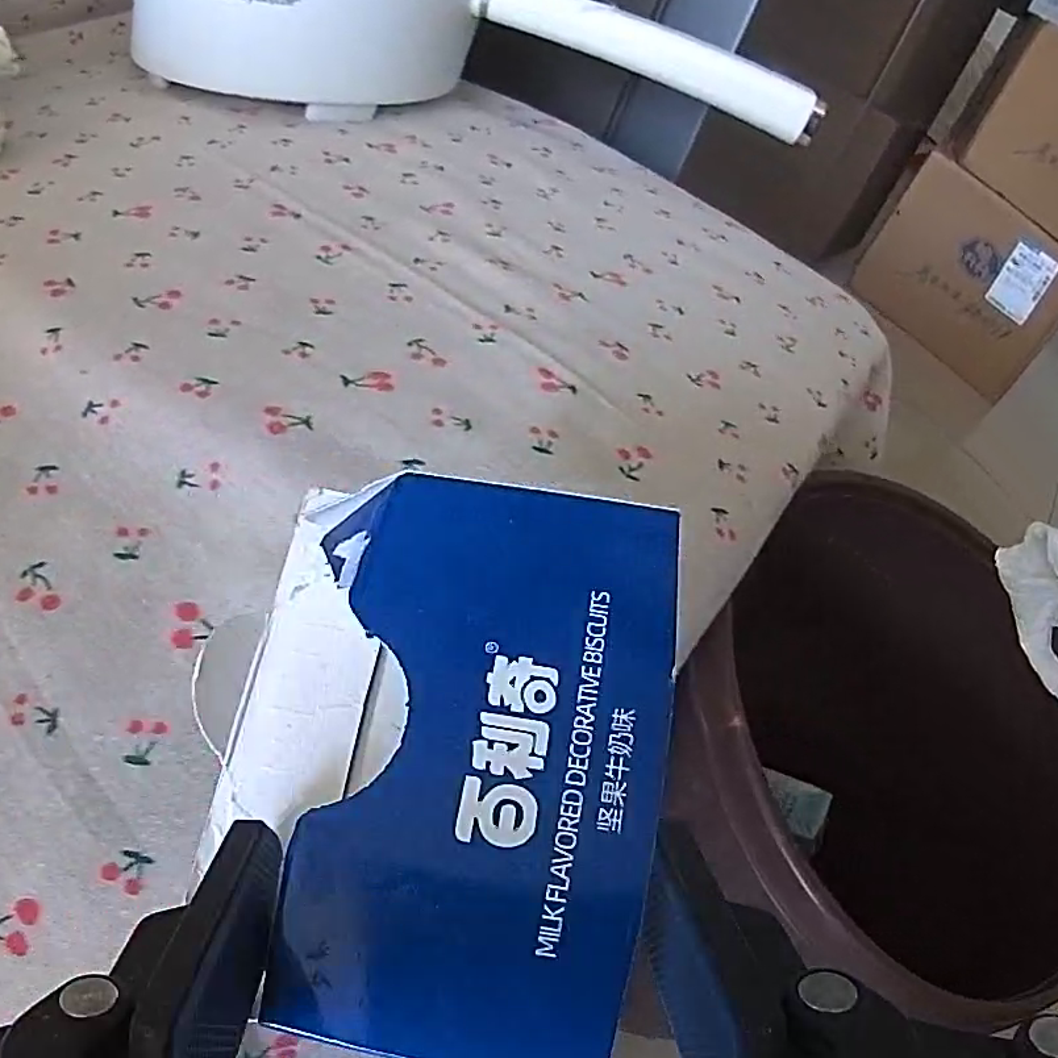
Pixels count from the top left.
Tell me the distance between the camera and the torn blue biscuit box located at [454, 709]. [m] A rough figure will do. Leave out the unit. 0.11
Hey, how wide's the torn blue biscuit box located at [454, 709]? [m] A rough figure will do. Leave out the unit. 0.06
